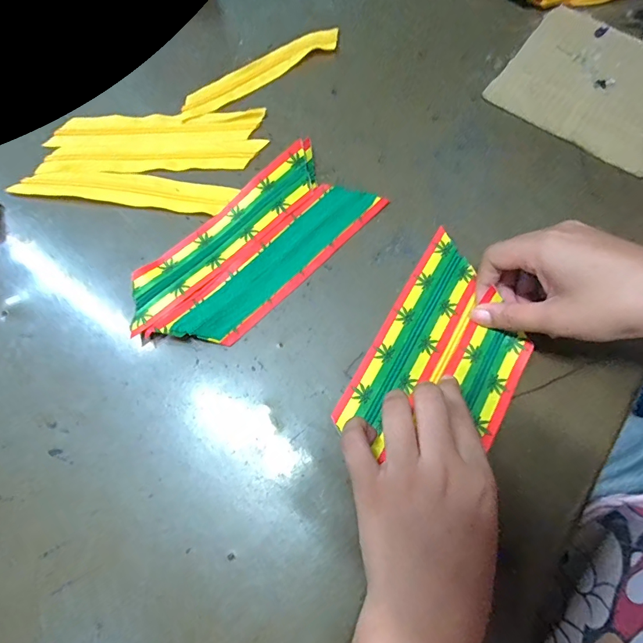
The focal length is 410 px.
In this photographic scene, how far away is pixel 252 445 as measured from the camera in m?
0.268

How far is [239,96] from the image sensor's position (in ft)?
1.214

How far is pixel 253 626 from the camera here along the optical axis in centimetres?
23.5

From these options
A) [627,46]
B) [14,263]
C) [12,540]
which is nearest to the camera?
[12,540]

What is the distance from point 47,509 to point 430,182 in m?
0.360

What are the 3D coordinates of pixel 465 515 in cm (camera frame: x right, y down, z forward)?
(7.1, 9.6, 20.3)

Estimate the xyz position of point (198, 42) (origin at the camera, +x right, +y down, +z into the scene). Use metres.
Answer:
(-0.121, -0.274, 0.405)

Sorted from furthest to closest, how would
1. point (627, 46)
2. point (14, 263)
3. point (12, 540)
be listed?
point (627, 46) > point (14, 263) > point (12, 540)

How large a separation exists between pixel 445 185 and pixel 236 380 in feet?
0.760

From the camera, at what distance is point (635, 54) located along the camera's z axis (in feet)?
1.289

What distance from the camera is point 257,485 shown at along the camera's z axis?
0.259 m

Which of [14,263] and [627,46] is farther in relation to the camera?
[627,46]

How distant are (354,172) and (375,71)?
126mm

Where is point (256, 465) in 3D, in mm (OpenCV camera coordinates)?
(-42, 92, 264)

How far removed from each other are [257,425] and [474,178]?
268mm

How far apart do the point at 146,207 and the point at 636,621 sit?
414mm

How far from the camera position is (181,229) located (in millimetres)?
326

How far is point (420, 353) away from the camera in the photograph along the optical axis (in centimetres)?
29.1

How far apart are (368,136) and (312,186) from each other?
81 mm

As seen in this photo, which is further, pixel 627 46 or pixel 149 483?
pixel 627 46

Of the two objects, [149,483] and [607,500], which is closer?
[149,483]

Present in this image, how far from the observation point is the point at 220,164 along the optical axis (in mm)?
348

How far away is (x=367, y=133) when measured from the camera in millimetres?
364
